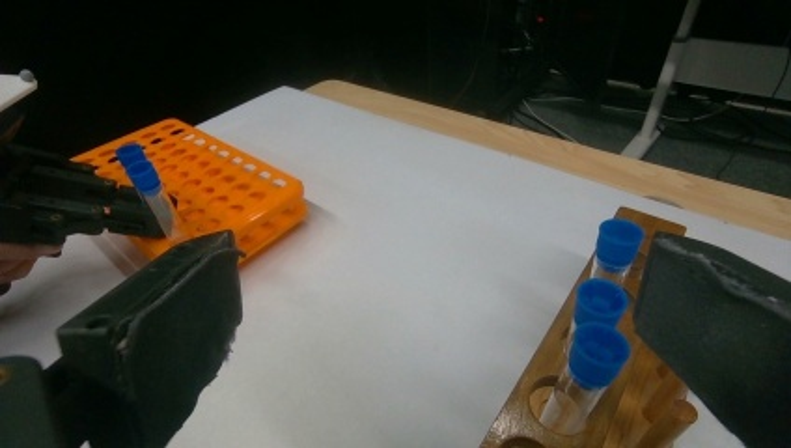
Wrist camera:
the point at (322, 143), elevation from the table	0 cm
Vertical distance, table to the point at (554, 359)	8 cm
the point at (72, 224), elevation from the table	9 cm
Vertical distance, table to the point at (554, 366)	8 cm
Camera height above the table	24 cm
